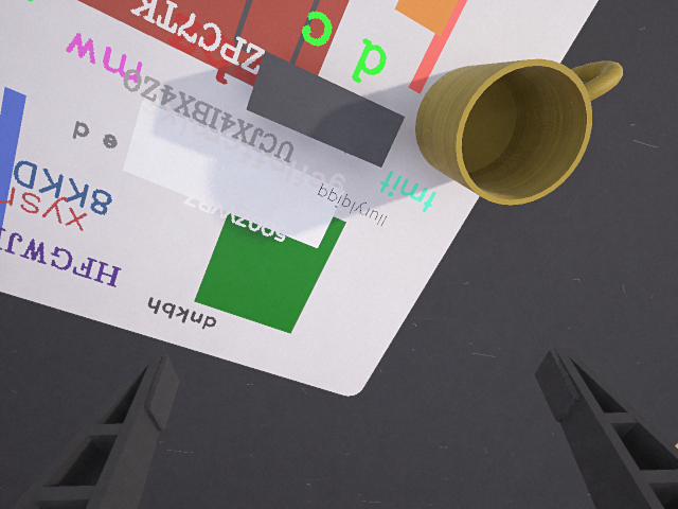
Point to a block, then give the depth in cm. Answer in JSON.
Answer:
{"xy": [323, 110], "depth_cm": 23.2}

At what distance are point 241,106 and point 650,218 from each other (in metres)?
0.33

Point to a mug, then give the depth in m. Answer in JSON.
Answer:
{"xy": [512, 124], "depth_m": 0.276}

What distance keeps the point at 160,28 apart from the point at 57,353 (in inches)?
10.14

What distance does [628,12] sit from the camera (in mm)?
259

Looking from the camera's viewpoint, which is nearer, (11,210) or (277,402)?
(11,210)

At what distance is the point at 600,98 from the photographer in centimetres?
27.9

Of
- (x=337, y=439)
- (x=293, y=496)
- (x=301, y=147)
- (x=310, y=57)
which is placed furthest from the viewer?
(x=293, y=496)

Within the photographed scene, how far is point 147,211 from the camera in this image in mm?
278

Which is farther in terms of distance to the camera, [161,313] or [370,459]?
[370,459]

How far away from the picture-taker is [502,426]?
1.312 feet

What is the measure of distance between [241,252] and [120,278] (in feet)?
0.30

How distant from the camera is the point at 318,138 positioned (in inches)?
9.34

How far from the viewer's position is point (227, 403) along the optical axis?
1.159 ft

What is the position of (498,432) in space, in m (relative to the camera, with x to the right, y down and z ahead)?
(0.162, 0.181, 0.402)

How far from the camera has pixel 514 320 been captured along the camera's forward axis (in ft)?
1.14

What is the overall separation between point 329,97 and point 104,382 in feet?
0.96

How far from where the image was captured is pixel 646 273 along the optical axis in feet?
1.12

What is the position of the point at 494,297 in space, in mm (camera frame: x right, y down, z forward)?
(132, 37, 337)
